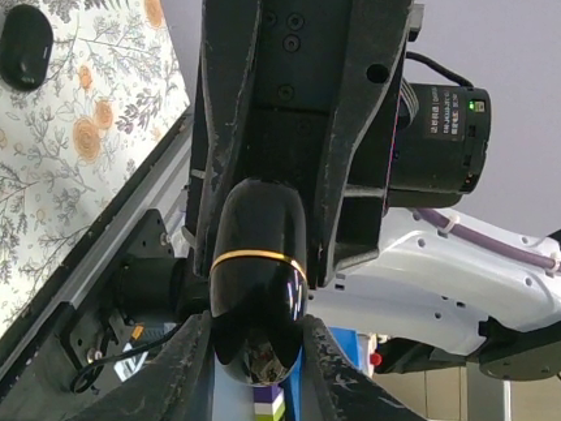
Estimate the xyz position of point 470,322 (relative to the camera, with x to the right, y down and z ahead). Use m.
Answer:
(0.157, 0.093, 0.462)

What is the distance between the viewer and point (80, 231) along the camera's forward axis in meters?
0.49

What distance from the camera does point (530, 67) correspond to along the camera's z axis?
0.65m

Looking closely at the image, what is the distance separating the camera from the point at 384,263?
0.38 m

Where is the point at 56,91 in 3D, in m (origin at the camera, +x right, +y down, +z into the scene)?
(-0.188, -0.099, 0.472)

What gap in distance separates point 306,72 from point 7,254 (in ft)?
0.98

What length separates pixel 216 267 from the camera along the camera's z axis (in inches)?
5.26

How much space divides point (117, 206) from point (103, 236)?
42mm

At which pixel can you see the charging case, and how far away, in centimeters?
(258, 252), 12.8 centimeters

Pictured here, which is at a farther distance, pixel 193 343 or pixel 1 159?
pixel 1 159

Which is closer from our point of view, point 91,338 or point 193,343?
point 193,343

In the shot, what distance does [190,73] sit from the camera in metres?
0.73

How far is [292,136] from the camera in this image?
204 mm

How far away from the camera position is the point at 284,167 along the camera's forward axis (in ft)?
0.66

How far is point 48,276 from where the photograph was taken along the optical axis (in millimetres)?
443

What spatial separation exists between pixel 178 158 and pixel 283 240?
1.869 feet

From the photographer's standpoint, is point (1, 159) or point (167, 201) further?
point (167, 201)

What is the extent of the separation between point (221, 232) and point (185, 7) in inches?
23.91
